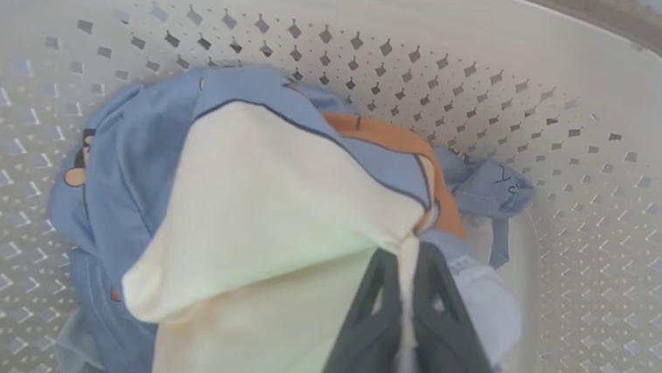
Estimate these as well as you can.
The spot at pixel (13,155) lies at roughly 17 cm from the camera.
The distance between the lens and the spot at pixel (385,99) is 20 cm.
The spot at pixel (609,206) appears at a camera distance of 18 cm.
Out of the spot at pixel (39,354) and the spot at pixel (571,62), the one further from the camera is the spot at pixel (39,354).
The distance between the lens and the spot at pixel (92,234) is 19 cm.
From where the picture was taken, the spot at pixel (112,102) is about 19 cm away.
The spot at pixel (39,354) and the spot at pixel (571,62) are 23 cm apart.
